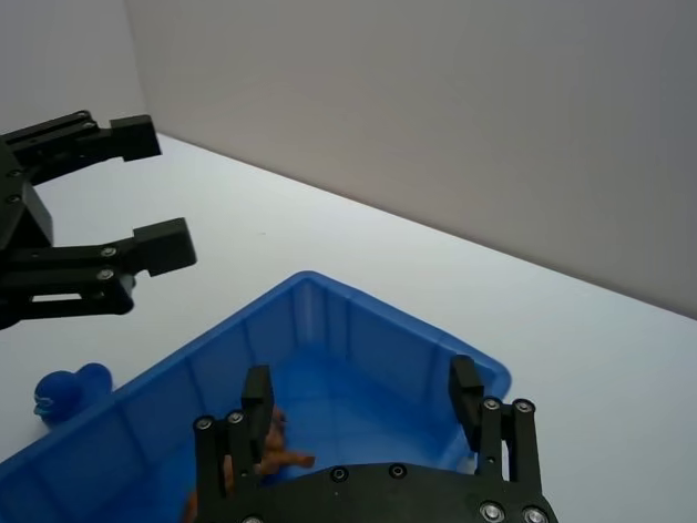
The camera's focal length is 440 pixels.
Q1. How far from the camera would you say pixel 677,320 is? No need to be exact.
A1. 0.41 m

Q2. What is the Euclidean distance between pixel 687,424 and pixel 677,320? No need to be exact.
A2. 0.12 m

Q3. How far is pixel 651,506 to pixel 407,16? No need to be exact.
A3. 0.46 m

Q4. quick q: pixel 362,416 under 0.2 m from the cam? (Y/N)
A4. N

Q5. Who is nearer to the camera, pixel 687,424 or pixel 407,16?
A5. pixel 687,424

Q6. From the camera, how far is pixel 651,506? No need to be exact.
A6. 0.27 m

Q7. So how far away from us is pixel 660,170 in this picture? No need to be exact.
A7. 0.38 m

